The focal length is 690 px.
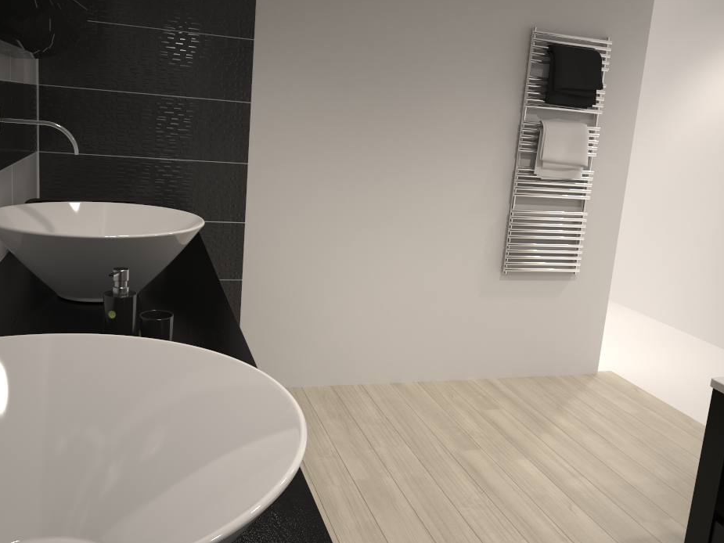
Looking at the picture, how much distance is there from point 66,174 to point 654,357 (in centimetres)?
369

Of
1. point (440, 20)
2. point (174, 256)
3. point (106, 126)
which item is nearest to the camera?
point (174, 256)

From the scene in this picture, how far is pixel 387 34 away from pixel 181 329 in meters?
2.12

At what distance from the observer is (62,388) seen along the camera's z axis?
0.92 meters

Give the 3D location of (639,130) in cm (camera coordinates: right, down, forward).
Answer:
(229, -117, 567)

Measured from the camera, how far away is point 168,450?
873mm

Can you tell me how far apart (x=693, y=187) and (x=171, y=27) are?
394 centimetres

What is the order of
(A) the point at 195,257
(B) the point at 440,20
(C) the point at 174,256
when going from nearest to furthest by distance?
(C) the point at 174,256 < (A) the point at 195,257 < (B) the point at 440,20

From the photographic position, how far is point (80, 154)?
3.01 meters

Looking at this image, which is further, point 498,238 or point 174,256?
point 498,238

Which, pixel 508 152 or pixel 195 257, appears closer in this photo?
pixel 195 257

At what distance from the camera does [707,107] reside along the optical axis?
4.99 m

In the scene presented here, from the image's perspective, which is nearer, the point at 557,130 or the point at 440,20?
the point at 440,20

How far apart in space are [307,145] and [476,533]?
6.11 ft

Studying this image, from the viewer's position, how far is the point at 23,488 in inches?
33.6

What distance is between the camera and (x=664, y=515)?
2.65 meters

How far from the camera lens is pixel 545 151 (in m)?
3.57

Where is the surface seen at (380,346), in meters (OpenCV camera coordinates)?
(0.10, 0.39, 3.67)

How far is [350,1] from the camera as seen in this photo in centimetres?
320

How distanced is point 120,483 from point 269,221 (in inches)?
99.2

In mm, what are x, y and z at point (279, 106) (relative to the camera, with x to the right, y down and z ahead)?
(-383, -769, 3217)

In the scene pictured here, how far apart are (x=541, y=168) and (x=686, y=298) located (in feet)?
7.48

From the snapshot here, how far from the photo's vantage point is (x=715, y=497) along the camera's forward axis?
85.3 inches
